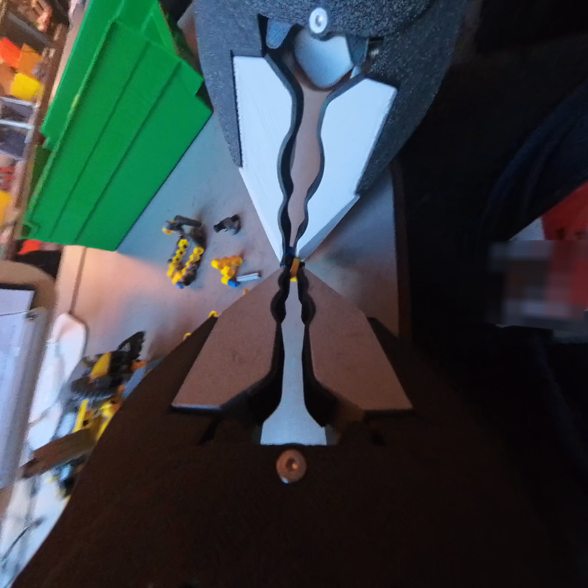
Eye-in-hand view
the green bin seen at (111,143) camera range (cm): 26.8
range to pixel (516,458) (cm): 13.1
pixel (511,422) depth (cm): 12.7
